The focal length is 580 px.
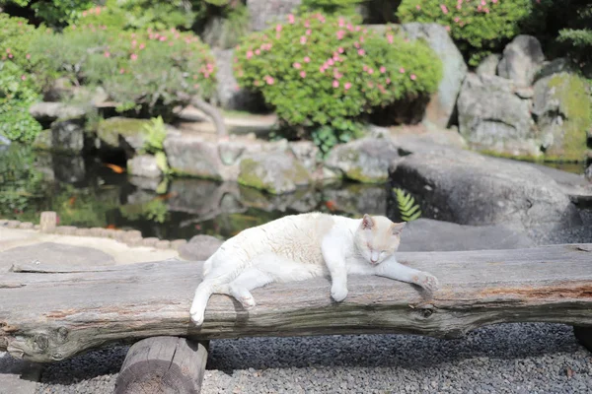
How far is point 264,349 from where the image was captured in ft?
12.8

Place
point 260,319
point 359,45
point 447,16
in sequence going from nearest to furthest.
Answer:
point 260,319
point 359,45
point 447,16

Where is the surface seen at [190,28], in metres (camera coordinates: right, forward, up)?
(-2.82, 15.58, 4.53)

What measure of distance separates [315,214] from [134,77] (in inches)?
333

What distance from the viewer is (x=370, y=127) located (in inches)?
449

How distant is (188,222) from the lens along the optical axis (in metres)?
8.54

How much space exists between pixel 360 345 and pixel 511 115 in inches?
347

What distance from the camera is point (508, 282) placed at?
3279 millimetres

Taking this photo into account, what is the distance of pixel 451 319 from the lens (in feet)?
10.8

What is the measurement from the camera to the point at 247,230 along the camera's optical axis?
11.2ft

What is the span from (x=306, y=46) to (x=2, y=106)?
7.05 m

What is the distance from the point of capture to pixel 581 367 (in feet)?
11.9

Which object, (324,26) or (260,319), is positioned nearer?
(260,319)

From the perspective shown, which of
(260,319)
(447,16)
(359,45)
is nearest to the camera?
(260,319)

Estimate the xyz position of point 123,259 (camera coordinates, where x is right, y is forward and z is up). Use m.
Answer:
(-1.70, 5.75, -0.62)

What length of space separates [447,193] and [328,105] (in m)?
4.16

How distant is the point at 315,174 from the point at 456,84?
3.87 metres

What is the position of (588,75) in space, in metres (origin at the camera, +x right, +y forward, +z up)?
(5.68, 11.29, 2.37)

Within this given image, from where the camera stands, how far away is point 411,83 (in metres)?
11.1

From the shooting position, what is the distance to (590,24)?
38.5ft

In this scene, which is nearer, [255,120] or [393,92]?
[393,92]

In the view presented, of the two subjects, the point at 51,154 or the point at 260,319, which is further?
the point at 51,154

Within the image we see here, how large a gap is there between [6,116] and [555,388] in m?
12.6
